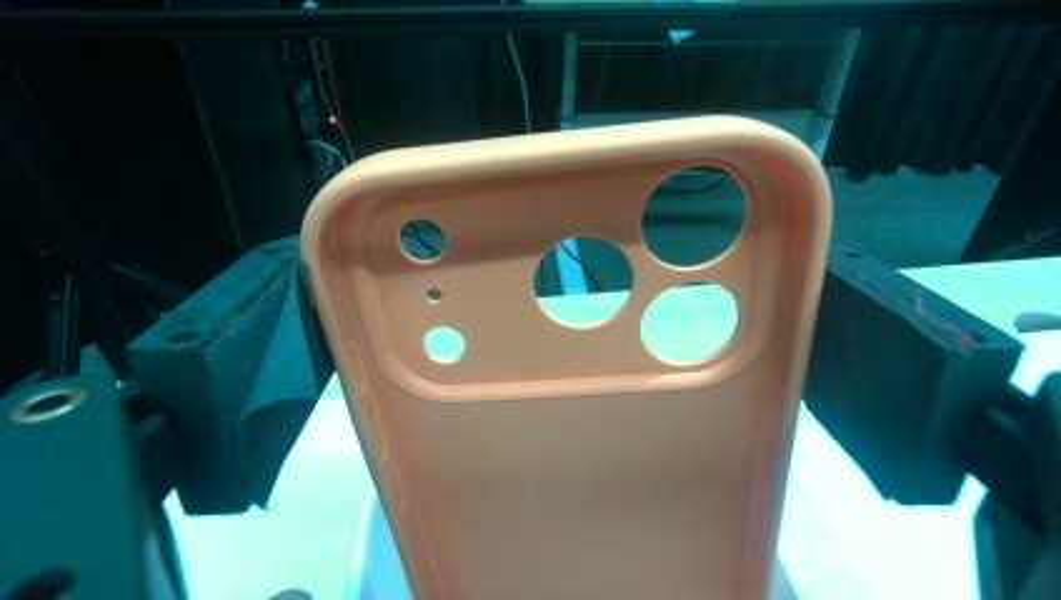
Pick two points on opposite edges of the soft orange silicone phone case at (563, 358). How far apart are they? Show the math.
Actual span ≈ 7.7 cm
Endpoints: (336, 358), (807, 358)
Span in pixels = 807 - 336 = 471 px
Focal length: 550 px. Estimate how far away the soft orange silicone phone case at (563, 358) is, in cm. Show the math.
Depth = focal length * actual span / span in pixels = 550 * 7.7 / 471 = 9.0 cm
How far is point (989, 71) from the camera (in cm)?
188.6
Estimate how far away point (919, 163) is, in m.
2.088
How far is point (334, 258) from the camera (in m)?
0.085
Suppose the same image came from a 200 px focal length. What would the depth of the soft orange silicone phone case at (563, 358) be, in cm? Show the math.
Depth = focal length * actual span / span in pixels = 200 * 7.7 / 471 = 3.3 cm
